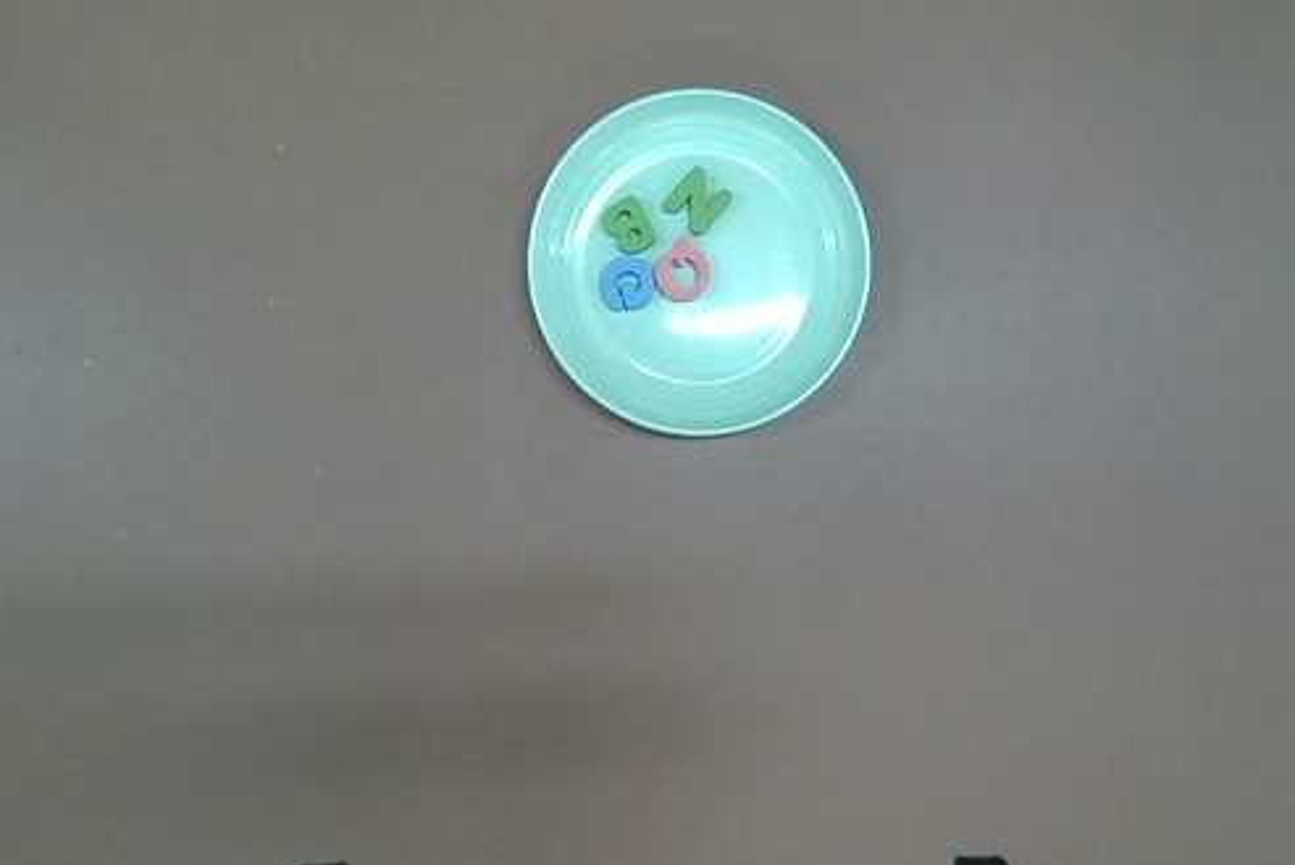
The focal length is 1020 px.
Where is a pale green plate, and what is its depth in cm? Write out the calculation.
Location: (718, 364)
Opposite edges: (698, 90), (698, 435)
Size in the image = 435 − 90 = 345 px
True size ≈ 19.8 cm
Distance from the camera = focal length × true size / size in the image = 1020 × 19.8 / 345 = 58.5 cm
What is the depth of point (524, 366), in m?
0.610
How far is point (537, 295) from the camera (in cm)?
58.6
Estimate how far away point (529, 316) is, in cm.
60.9
